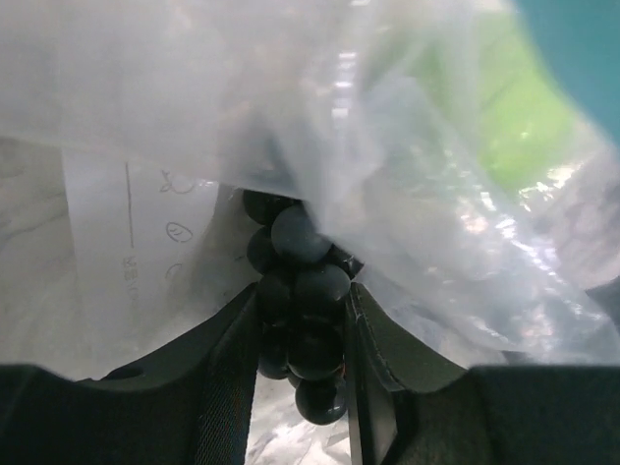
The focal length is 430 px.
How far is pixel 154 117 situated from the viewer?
0.415ft

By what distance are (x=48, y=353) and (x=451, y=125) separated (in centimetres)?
16.6

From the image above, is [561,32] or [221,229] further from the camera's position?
[561,32]

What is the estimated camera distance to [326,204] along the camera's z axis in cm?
15.9

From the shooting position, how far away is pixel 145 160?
13.0 centimetres

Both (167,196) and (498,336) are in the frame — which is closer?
(167,196)

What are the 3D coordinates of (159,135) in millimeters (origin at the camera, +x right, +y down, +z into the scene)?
(-45, -29, 129)

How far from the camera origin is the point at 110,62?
0.380 ft

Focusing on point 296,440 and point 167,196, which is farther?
point 296,440

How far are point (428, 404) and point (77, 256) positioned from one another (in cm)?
11.8

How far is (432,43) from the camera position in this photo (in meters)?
0.157

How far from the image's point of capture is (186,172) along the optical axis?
137 millimetres

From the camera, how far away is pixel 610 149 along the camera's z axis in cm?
20.8

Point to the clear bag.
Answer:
(423, 203)

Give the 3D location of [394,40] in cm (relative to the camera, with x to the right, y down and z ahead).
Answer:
(3.0, -6.8, 15.0)

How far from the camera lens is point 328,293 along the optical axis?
134 millimetres

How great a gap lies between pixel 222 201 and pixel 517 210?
0.141 m

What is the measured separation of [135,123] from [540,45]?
162mm
